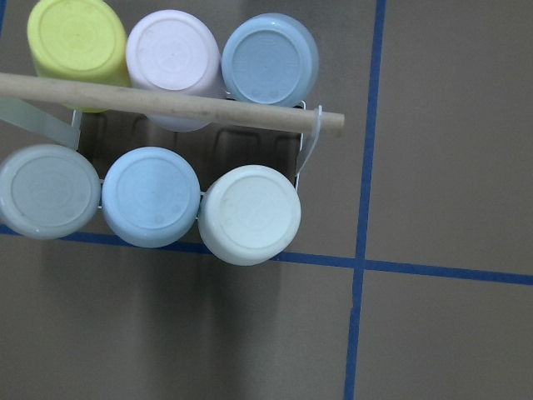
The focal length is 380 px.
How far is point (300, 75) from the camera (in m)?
0.240
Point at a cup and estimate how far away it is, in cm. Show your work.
Pixel: (251, 212)
Edges: (208, 248), (290, 182)
Apparent size = √((290 - 208)² + (248 - 182)²) = 105 px
True size ≈ 6.6 cm
Depth = focal length × true size / apparent size = 380 × 6.6 / 105 = 23.9 cm
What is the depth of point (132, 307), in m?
0.380
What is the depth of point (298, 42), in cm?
23.4
